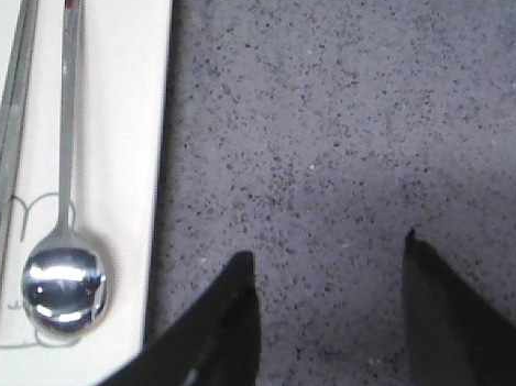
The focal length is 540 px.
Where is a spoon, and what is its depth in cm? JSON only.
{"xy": [64, 277], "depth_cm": 24.1}
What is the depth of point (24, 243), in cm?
25.8
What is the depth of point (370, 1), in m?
0.315
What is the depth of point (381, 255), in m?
0.262
